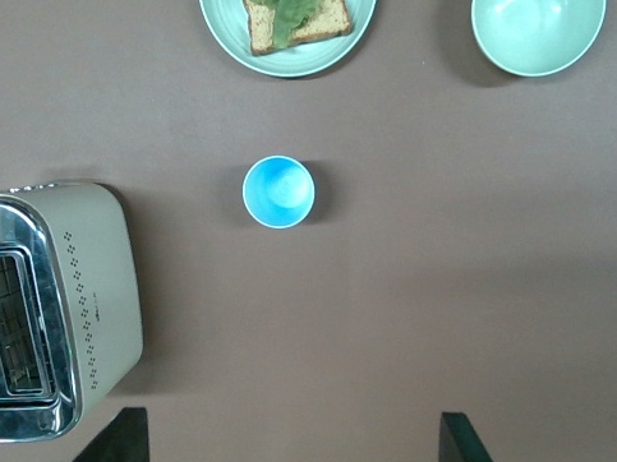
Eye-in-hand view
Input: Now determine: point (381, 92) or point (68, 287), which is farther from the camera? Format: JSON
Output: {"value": "point (381, 92)"}
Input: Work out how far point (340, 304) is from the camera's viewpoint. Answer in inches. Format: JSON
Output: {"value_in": 24.8}
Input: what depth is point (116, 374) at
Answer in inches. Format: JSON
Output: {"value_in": 22.4}
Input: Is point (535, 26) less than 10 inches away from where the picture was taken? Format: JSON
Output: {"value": false}
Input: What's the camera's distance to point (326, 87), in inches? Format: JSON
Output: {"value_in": 23.1}
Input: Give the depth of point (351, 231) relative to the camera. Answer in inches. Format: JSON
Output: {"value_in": 24.1}
